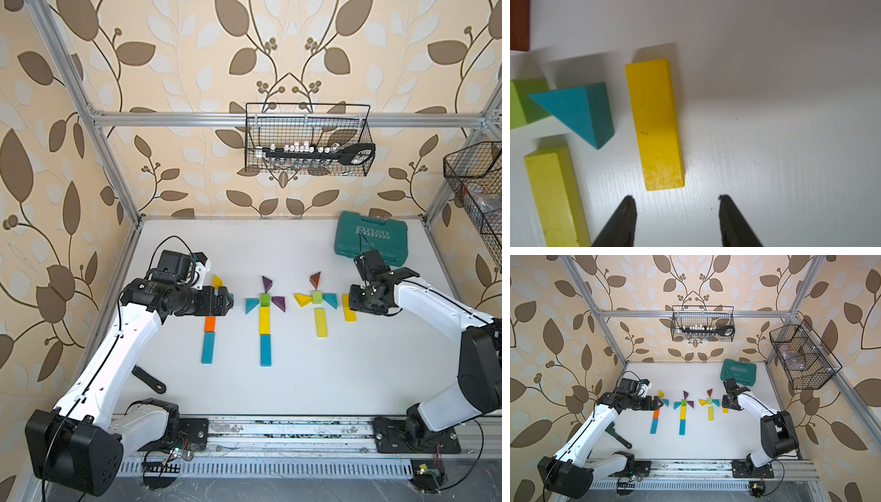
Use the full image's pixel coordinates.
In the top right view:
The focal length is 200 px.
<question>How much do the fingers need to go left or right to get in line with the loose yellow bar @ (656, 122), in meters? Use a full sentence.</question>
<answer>Measured left/right from the fingertips, the loose yellow bar @ (656, 122) sits 0.014 m to the left.</answer>
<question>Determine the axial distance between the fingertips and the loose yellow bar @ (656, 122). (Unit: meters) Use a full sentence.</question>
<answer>Counting only the direction the gripper points, the loose yellow bar @ (656, 122) is ahead of the jaw tips by 0.058 m.</answer>
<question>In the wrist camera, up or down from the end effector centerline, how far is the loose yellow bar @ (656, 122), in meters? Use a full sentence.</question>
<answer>In the gripper frame, the vertical correction needed to align with the loose yellow bar @ (656, 122) is 0.008 m up.</answer>
